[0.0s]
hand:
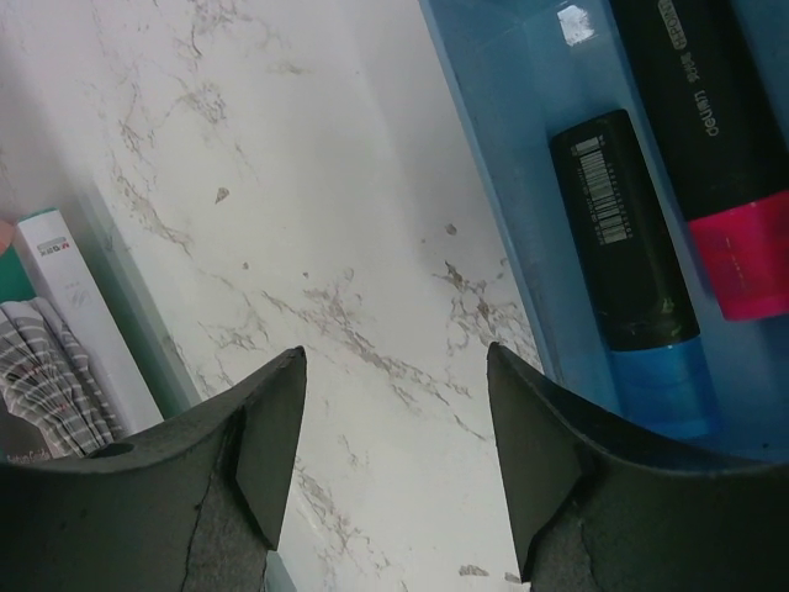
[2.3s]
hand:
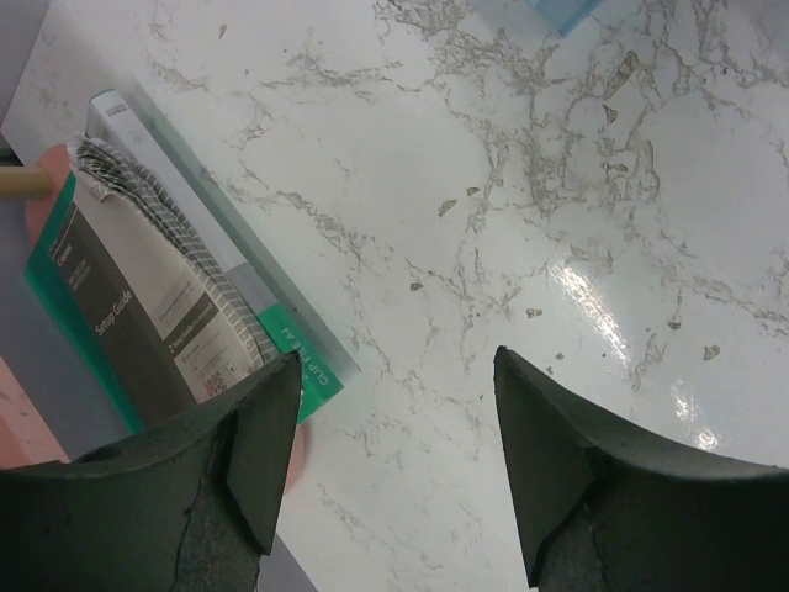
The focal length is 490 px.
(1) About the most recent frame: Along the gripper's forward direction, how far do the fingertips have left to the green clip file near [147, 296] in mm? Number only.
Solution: 179
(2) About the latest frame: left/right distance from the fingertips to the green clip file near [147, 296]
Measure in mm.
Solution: 213 left
